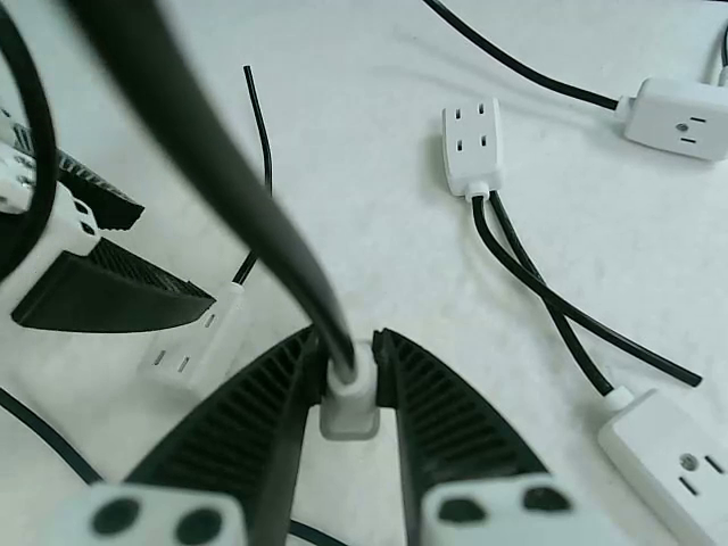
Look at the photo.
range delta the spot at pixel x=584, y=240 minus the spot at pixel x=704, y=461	7.5 centimeters
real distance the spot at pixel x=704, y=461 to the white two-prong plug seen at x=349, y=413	12.1 centimeters
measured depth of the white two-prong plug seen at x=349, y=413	12.6 centimeters
